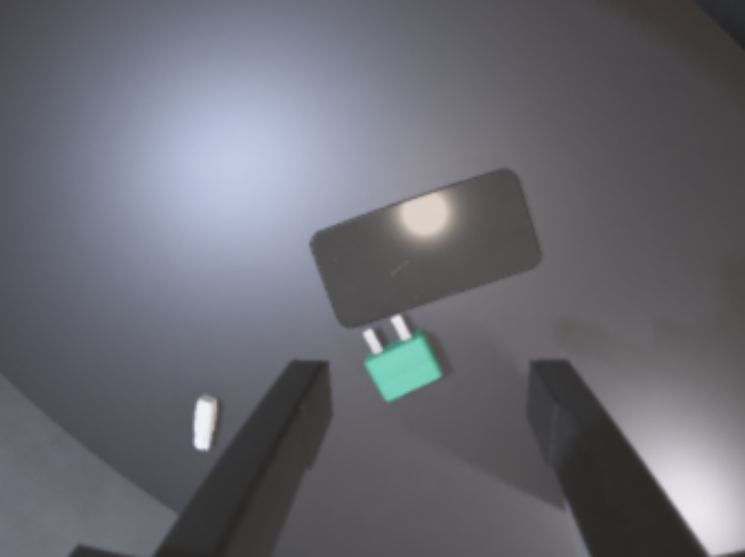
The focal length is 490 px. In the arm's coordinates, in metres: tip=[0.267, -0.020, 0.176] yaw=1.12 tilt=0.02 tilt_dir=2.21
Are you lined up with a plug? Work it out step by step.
Plug: at (401, 361)
Going straight down, the gripper lands at: (426, 272)
Error right in the image ≈ -0.017 m
Error up in the image ≈ -0.059 m
Image right, in the arm's axes = (cos(yaw), sin(yaw)) = (cos(1.12), sin(1.12)) = (0.436, 0.900)
Image up, in the arm's axes = (-sin(yaw), cos(yaw)) = (-0.900, 0.436)
Move = error right × image right + error up × image up = -0.017 × (0.436, 0.900) + (-0.059) × (-0.900, 0.436) = (0.046, -0.041) m
Target = tip + move = (0.267, -0.020) + (0.046, -0.041) = (0.313, -0.061) m
Distance to move = √(0.046² + (-0.041)²) = 0.062 m
Lined up (within 0.02 m)? 0.062 ≥ 0.02, so no
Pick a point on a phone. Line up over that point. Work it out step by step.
Phone: at (425, 248)
Going straight down, the gripper lands at: (426, 272)
Error right in the image ≈ 0.000 m
Error up in the image ≈ 0.017 m
Image right, in the arm's axes = (cos(yaw), sin(yaw)) = (cos(1.12), sin(1.12)) = (0.436, 0.900)
Image up, in the arm's axes = (-sin(yaw), cos(yaw)) = (-0.900, 0.436)
Move = error right × image right + error up × image up = 0.000 × (0.436, 0.900) + 0.017 × (-0.900, 0.436) = (-0.015, 0.007) m
Target = tip + move = (0.267, -0.020) + (-0.015, 0.007) = (0.252, -0.013) m
Distance to move = √((-0.015)² + 0.007²) = 0.017 m
Already lined up (within 0.02 m)? 0.017 < 0.02, so yes
